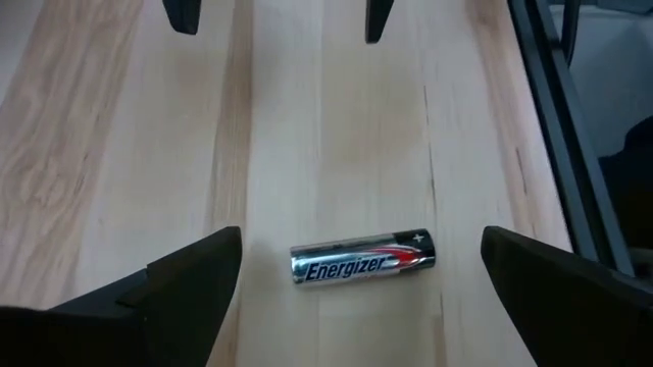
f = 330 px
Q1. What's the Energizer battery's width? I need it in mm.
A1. About 14 millimeters.

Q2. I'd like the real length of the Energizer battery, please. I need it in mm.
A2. About 49 millimeters.

